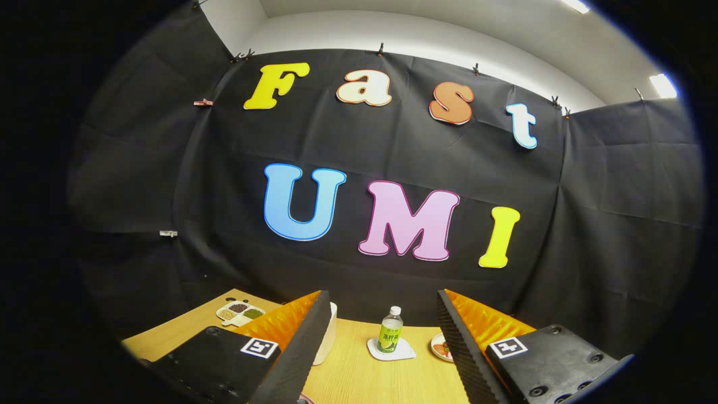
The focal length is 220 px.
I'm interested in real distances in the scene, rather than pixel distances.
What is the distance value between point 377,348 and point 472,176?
78.6 centimetres

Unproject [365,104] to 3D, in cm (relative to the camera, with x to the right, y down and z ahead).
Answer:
(1.3, -45.4, 82.1)

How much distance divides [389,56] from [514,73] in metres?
0.725

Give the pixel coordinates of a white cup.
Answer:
(328, 335)

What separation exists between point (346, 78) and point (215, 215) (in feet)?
3.004

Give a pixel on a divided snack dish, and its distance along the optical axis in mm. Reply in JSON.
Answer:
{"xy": [239, 312], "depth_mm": 625}

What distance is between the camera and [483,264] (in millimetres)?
778

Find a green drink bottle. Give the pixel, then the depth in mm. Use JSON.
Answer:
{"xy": [391, 330], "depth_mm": 501}

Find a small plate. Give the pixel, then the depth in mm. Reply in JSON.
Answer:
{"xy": [439, 343], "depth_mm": 547}

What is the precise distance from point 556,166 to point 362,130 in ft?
3.123

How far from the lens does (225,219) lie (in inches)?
34.20

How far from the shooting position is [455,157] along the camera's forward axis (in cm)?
78.9

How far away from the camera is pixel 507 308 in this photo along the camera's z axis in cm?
76.4

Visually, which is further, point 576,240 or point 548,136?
point 548,136

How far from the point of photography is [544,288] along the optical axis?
0.703m

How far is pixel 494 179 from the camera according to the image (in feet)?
2.540

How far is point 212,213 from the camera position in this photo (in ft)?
2.879

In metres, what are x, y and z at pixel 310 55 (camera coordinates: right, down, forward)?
(-0.277, -0.840, 0.856)

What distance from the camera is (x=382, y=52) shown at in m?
0.824
